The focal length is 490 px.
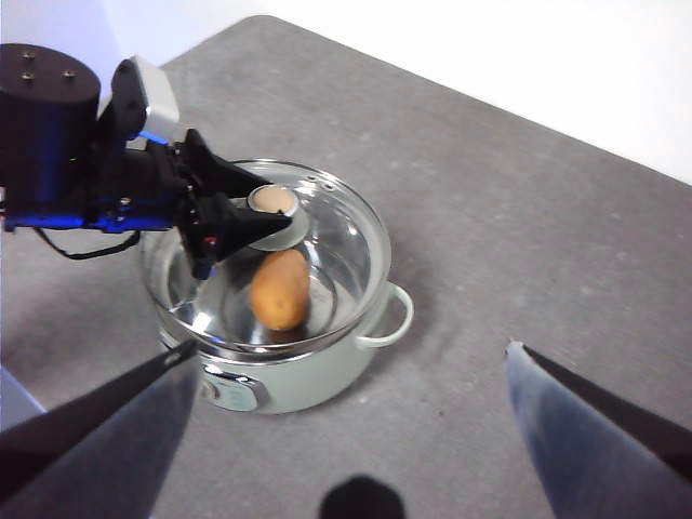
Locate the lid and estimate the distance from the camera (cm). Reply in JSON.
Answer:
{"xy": [340, 243], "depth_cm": 54.1}

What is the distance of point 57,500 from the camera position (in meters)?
0.074

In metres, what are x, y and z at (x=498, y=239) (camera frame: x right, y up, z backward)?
(0.200, 0.026, -0.675)

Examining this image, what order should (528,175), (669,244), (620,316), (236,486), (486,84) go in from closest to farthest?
(236,486) → (620,316) → (669,244) → (528,175) → (486,84)

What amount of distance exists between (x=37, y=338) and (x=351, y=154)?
496mm

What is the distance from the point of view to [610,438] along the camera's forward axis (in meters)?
0.087

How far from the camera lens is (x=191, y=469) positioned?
494mm

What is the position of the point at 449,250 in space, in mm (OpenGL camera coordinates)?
(129, 11, -665)

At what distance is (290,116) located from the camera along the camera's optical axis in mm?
835

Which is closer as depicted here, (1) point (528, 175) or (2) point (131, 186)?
(2) point (131, 186)

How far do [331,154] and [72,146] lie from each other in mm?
489

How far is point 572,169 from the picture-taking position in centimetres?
75.8

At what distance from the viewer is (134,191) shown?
363mm

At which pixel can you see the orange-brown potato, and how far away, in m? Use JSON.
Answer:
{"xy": [281, 285], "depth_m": 0.500}

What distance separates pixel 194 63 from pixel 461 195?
57.6 cm

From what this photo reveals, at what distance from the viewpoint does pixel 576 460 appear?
0.097 m

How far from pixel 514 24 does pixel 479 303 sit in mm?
447

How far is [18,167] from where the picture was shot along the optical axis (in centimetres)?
31.4

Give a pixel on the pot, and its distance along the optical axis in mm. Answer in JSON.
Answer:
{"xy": [324, 378], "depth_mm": 468}

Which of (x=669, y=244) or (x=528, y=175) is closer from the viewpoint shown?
(x=669, y=244)
